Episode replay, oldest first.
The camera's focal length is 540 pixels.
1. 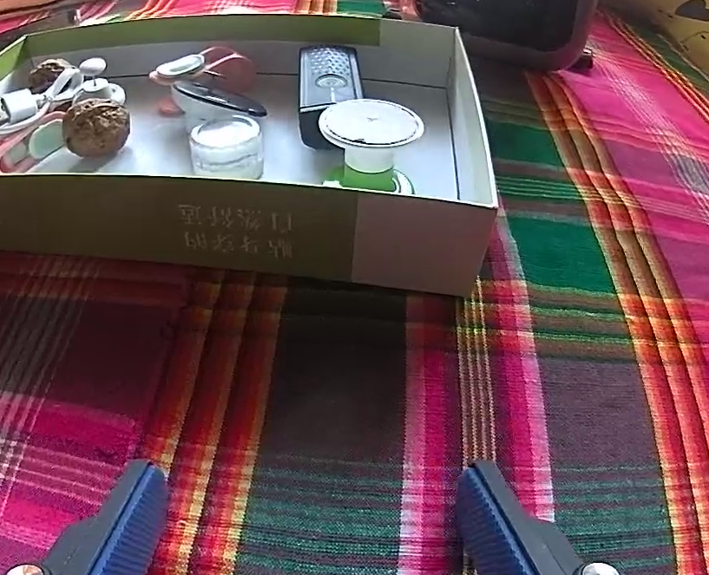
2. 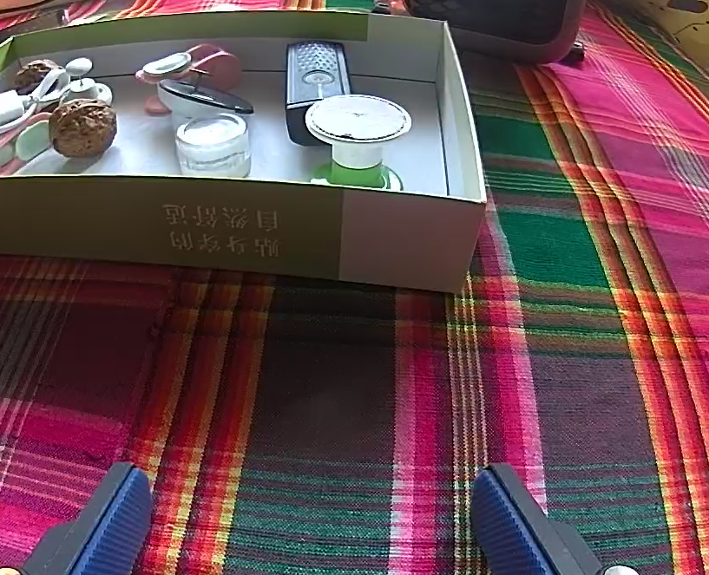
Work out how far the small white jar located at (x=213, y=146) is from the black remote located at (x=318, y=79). 0.056 metres
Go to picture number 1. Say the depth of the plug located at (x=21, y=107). 0.187 metres
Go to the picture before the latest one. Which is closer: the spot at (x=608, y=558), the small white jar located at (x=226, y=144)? the spot at (x=608, y=558)
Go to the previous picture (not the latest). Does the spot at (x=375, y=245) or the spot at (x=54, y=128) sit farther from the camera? the spot at (x=54, y=128)
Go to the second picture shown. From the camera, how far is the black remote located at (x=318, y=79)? 0.204 metres
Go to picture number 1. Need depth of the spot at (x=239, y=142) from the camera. 0.182 metres
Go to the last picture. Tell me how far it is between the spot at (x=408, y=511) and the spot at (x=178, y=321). 0.083 metres
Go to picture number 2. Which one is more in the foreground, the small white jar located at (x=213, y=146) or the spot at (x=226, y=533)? the spot at (x=226, y=533)
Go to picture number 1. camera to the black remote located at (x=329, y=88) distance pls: 0.204 metres
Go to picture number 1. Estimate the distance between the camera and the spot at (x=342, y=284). 0.163 metres
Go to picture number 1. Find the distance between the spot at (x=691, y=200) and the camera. 0.219 metres
